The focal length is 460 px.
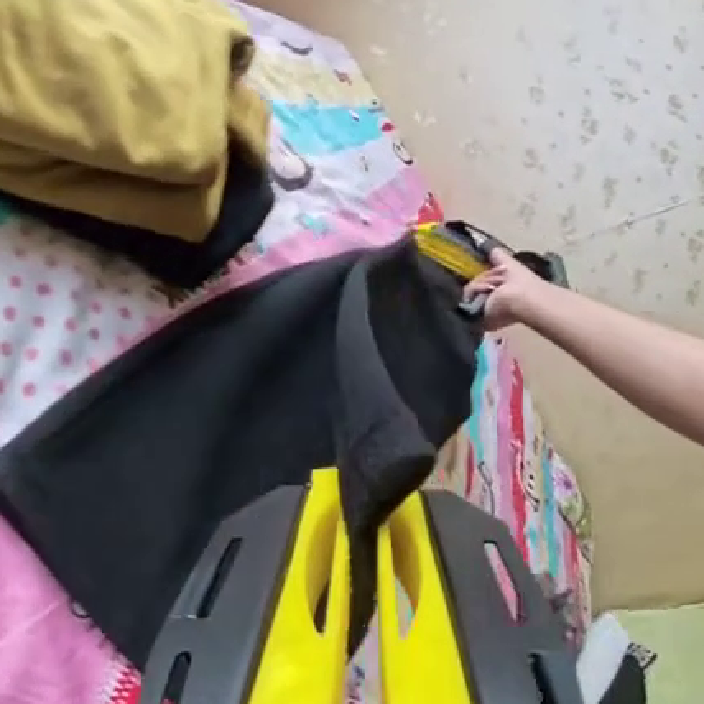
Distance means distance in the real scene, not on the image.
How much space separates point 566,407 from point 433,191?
1156 millimetres

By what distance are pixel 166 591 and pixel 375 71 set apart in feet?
6.291

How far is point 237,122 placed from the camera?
41.3cm

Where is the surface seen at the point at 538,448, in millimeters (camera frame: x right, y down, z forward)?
(811, 387, 1881)

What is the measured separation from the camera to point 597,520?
7.554 ft

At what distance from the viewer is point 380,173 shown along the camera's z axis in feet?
4.461

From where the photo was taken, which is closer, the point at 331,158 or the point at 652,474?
the point at 331,158

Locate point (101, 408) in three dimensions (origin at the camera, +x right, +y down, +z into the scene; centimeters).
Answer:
(-18.7, 3.3, 31.8)

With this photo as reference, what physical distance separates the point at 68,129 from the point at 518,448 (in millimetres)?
1596

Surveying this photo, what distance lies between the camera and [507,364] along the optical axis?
6.135ft

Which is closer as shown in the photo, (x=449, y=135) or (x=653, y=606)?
(x=449, y=135)

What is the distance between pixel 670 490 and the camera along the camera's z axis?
6.924 ft

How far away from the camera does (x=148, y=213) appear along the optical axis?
0.362 metres

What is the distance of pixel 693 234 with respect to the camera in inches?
63.65

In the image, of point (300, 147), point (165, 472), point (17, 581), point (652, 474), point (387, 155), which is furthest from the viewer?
point (652, 474)

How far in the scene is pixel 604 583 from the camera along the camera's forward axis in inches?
98.66

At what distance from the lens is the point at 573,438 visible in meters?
2.133

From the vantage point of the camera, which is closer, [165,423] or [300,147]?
[165,423]

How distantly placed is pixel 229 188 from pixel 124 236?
0.106m

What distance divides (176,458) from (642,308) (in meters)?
2.029

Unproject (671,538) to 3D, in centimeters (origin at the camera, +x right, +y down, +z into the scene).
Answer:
(195.2, 100.6, 222.6)

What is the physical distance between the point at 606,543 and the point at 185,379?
9.204 ft

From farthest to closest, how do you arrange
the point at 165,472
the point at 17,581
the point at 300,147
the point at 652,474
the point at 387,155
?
1. the point at 652,474
2. the point at 387,155
3. the point at 300,147
4. the point at 165,472
5. the point at 17,581
